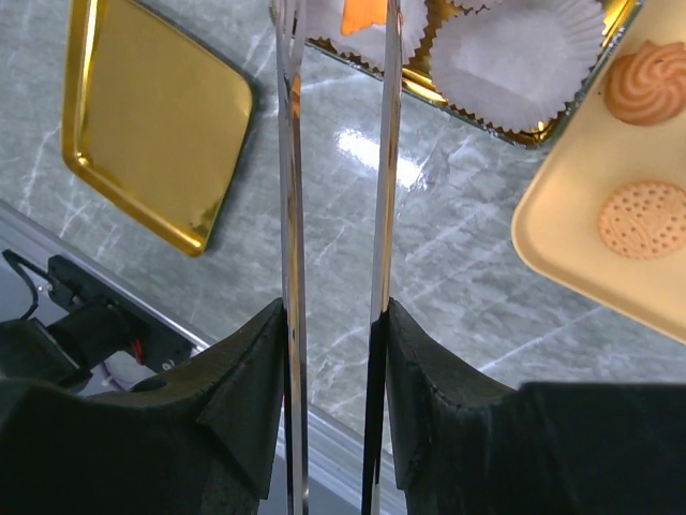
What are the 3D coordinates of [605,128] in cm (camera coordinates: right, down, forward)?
(14.5, -7.2, 23.8)

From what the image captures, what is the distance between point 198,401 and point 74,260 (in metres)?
0.503

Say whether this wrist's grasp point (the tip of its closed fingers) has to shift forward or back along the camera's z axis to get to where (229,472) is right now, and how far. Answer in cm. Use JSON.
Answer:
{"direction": "back", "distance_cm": 7.2}

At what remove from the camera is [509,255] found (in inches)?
11.45

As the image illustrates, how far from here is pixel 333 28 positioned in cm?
25.5

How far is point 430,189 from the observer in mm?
293

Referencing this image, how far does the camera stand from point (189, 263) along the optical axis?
0.411 metres

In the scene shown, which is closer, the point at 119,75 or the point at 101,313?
the point at 119,75

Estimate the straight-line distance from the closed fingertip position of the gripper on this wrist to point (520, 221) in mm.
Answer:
172

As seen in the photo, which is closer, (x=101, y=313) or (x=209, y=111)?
(x=209, y=111)

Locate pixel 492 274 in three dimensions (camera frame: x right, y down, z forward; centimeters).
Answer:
(10.1, 1.3, 30.0)

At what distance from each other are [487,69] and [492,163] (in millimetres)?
57

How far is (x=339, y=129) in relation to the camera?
30.1cm

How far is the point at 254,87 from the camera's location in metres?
0.312

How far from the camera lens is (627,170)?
24.2 centimetres

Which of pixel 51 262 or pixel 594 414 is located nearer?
pixel 594 414

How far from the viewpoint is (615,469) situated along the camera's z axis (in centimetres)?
3.0

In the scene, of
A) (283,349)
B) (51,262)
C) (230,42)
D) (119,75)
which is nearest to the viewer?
(283,349)

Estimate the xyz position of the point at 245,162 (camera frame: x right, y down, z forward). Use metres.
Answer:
(-0.085, -0.075, 0.341)

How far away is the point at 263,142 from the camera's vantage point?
1.074 feet

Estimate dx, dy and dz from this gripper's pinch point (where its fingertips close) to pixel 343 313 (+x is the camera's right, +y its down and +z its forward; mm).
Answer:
(-1, 32, 216)

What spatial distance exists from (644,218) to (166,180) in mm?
366

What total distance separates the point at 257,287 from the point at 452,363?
12.58 inches

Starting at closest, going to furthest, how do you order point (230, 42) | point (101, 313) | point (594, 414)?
point (594, 414)
point (230, 42)
point (101, 313)

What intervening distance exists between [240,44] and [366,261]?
0.185 m

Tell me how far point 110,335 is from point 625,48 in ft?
1.645

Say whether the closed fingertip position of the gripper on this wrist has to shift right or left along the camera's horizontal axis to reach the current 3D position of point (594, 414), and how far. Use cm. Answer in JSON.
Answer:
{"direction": "right", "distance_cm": 2.4}
